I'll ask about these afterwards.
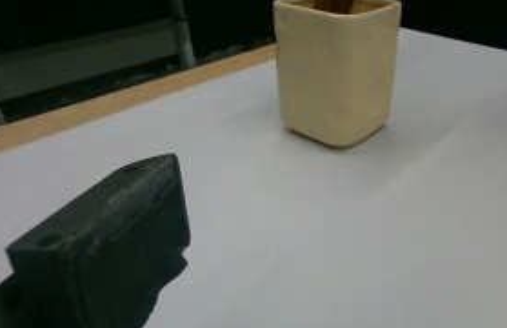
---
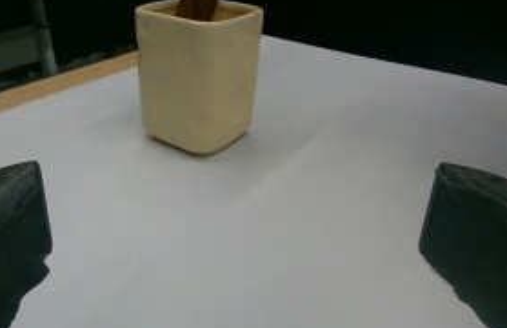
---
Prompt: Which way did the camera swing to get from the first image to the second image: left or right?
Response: right

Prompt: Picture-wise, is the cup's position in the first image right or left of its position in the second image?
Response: right

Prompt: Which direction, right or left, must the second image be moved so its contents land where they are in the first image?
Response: right

